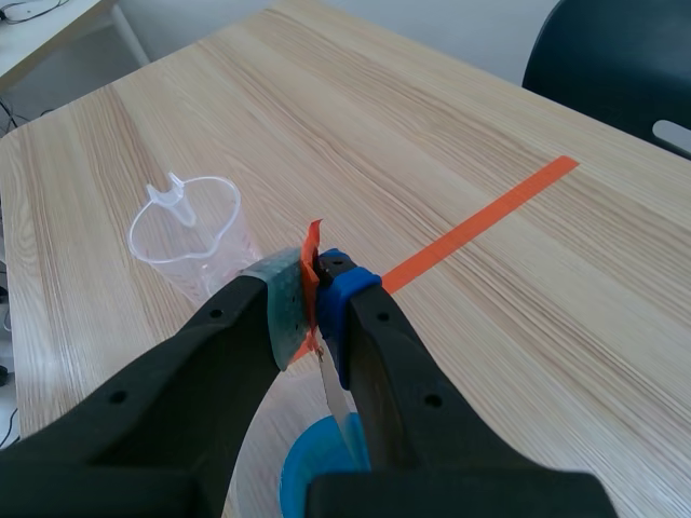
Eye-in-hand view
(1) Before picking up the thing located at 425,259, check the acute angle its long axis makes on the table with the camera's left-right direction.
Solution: 32°
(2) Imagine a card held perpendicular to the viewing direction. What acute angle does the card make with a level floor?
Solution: 40°
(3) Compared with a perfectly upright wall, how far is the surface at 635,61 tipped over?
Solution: 25°
